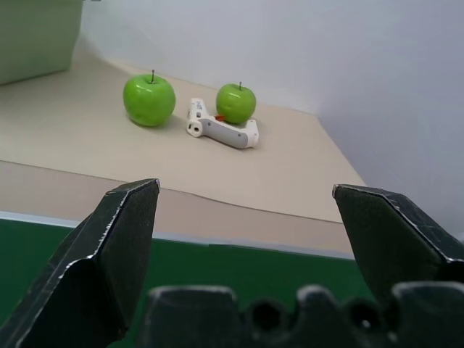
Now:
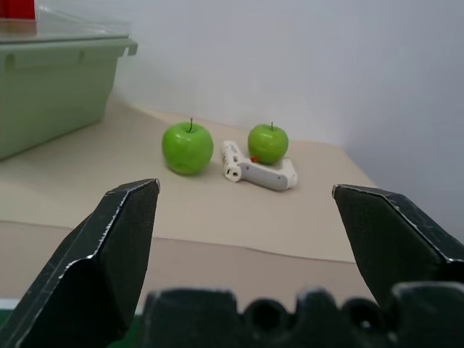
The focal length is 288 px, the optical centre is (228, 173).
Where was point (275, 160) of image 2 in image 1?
[243, 121]
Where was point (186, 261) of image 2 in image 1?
hidden
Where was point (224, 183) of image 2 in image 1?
[184, 137]
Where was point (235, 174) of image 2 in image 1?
[196, 129]
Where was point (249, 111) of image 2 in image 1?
[222, 71]
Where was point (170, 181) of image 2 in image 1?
[130, 132]
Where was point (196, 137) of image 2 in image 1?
[158, 89]
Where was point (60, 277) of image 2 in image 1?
on the gripper
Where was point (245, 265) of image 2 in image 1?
[191, 211]
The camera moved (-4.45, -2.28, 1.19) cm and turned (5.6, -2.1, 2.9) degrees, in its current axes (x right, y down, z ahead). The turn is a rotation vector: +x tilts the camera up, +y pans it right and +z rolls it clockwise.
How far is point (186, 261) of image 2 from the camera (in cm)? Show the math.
Same point in image 1: hidden, so can't triangulate
Depth ≈ 28.5 cm
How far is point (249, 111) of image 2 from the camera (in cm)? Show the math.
Same point in image 1: (222, 71)
Lens distortion: small
With the camera's turn undone = (222, 71) rotated by (-5.6, 2.1, -2.9) degrees = (228, 102)
Disparity in x = 228 - 249 = -21 px
Pixels from centre = 228 - 228 = 0 px
Depth = (focal length × move right - pixels from centre × move ahead) / disparity = (288 × (-4.45) - 0 × 1.19) / (-21) = (-1281.6 - 0) / (-21) = -1281.6 / (-21) = 61.0 cm
